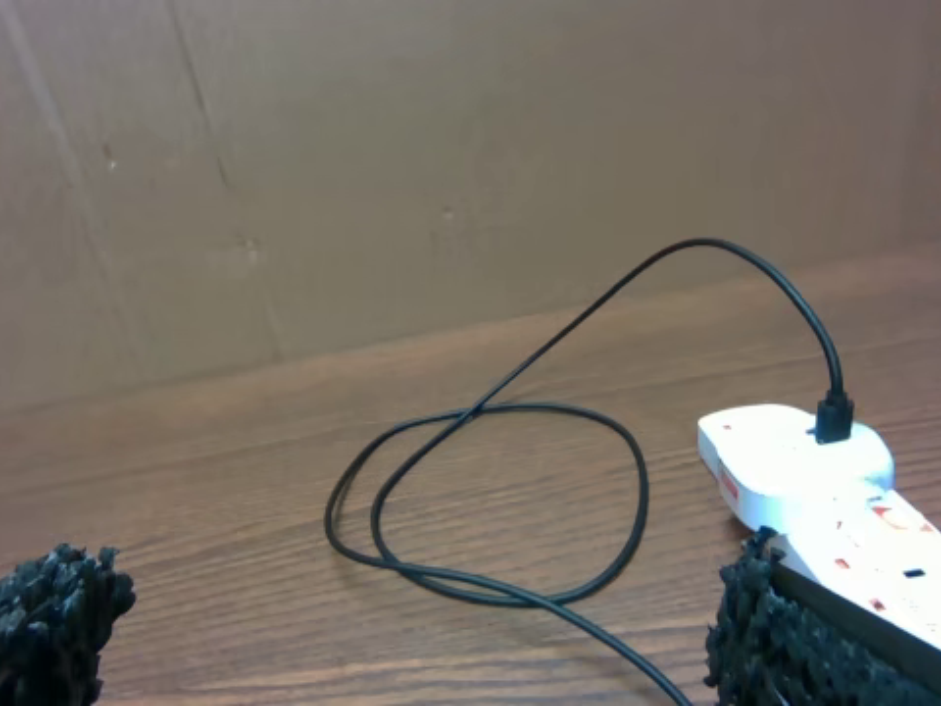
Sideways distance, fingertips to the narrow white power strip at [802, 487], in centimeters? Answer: Right 16.8 centimeters
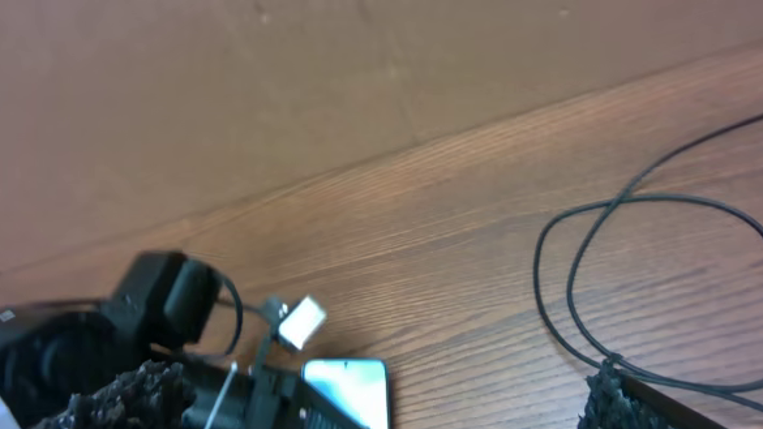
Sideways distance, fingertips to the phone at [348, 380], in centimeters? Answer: Left 3.5 centimeters
